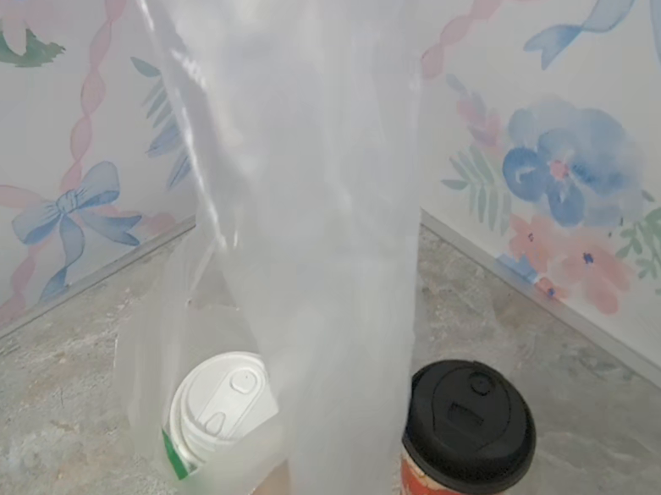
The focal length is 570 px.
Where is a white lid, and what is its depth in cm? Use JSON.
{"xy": [225, 404], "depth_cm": 39.0}
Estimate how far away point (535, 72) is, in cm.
59.6
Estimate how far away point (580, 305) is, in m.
0.667
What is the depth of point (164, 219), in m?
0.836
